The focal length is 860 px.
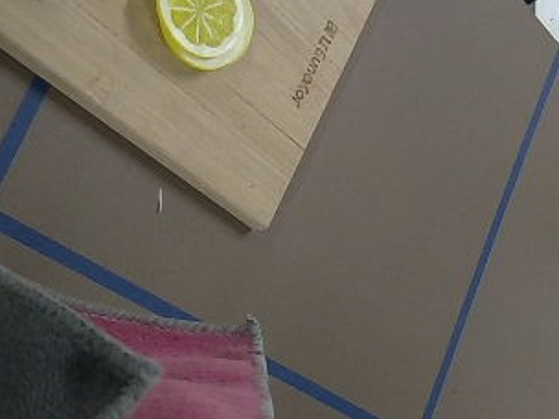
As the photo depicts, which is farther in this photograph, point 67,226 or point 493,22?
point 493,22

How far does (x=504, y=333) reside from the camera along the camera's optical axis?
29.36 inches

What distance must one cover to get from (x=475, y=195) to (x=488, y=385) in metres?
0.167

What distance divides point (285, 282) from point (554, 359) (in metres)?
0.335

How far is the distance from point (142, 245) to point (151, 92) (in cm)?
9.2

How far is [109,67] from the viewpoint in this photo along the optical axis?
19.82 inches

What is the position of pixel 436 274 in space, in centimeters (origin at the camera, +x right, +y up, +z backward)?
(12.9, -5.3, -69.3)

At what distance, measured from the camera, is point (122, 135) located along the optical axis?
1.712 feet

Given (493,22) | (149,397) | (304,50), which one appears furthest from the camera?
(493,22)

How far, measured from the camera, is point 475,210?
28.47 inches

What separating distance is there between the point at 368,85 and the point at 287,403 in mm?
244

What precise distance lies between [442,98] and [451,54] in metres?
0.038

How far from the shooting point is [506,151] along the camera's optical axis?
2.462ft

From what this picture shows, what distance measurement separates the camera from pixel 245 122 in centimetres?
56.2

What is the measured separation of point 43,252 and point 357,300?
24.6cm

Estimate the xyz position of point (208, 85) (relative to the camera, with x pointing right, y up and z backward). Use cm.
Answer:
(-4.4, 7.7, -54.4)

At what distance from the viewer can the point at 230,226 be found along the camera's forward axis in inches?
22.48

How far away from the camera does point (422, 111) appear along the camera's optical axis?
0.685m

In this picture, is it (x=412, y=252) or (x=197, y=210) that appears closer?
(x=197, y=210)

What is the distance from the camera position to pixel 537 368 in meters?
0.776

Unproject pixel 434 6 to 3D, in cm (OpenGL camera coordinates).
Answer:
(12.5, 16.3, -69.5)

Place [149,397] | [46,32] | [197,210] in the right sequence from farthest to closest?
[197,210], [46,32], [149,397]
